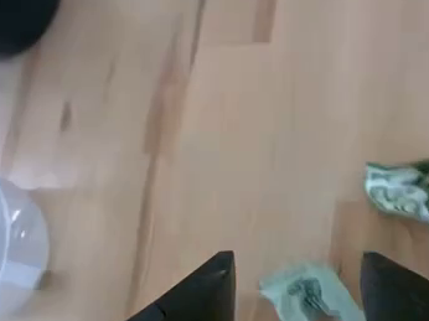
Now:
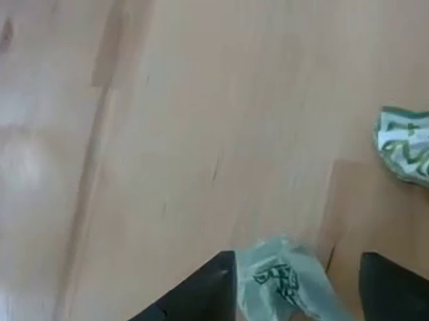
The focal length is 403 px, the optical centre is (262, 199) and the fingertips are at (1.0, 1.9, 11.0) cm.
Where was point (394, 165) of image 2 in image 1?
[379, 203]
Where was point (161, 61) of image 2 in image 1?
[198, 133]
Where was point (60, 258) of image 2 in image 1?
[125, 293]
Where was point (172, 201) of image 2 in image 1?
[215, 239]
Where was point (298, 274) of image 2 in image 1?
[318, 285]
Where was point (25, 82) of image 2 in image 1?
[84, 153]
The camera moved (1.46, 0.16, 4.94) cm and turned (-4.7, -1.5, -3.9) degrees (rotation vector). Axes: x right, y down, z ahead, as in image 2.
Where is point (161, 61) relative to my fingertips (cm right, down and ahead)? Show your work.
Match in image 1: (198, 133)
Lens distortion: small
Without the rotation = (198, 133) rotated by (4.7, 1.5, 3.9) degrees = (214, 95)
Shift in x = 214 - 161 = 53 px
Pixels from centre = 214 - 262 = -48 px
Depth = (focal length · move right - pixels from centre · move ahead) / shift = (403 · 1.46 - (-48) · 4.94) / 53 = (588.38 - (-237.12)) / 53 = 825.5 / 53 = 15.6 cm
Right of the camera = (x - centre x) · depth / focal length = (161 - 262) · 15.6 / 403 = -3.9 cm
Down from the camera = (y - centre y) · depth / focal length = (61 - 199) · 15.6 / 403 = -5.3 cm
From the fingertips = (right, down, depth) - fingertips = (-3.9, -5.3, 15.6) - (1.0, 1.9, 11.0) = (-4.9, -7.2, 4.6) cm
If I closed now, would that point be between the fingertips? no
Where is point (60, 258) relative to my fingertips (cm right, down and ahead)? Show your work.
Match in image 1: (125, 293)
Lens distortion: small
Without the rotation = (125, 293) rotated by (4.7, 1.5, 3.9) degrees = (134, 249)
Shift in x = 134 - 60 = 74 px
Pixels from centre = 134 - 262 = -128 px
Depth = (focal length · move right - pixels from centre · move ahead) / shift = (403 · 1.46 - (-128) · 4.94) / 74 = (588.38 - (-632.32)) / 74 = 1220.7 / 74 = 16.5 cm
Right of the camera = (x - centre x) · depth / focal length = (60 - 262) · 16.5 / 403 = -8.3 cm
Down from the camera = (y - centre y) · depth / focal length = (258 - 199) · 16.5 / 403 = 2.4 cm
From the fingertips = (right, down, depth) - fingertips = (-8.3, 2.4, 16.5) - (1.0, 1.9, 11.0) = (-9.3, 0.5, 5.5) cm
If I closed now, would that point be between the fingertips? no
